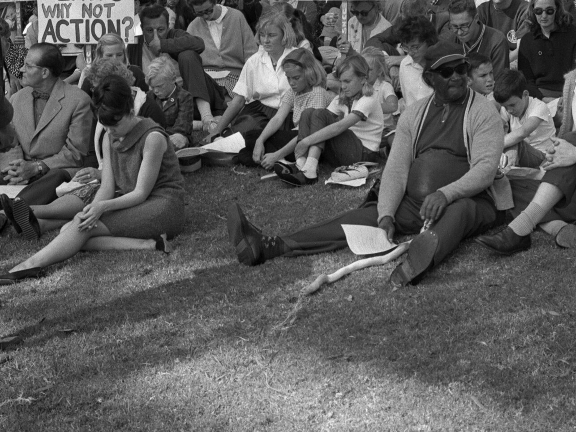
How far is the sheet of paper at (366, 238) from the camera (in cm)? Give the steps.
Edges: (347, 243), (396, 246)
Real size ≈ 27.2 cm
Apparent size = √((396 - 347)² + (246 - 243)²) = 49 px
Focal length ≈ 1390 px
Depth = focal length × real size / apparent size = 1390 × 27.2 / 49 = 771.6 cm
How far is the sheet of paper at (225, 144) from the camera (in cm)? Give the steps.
Edges: (201, 150), (244, 139)
Real size ≈ 34.0 cm
Apparent size = √((244 - 201)² + (150 - 139)²) = 44 px
Depth = focal length × real size / apparent size = 1390 × 34.0 / 44 = 1074.1 cm
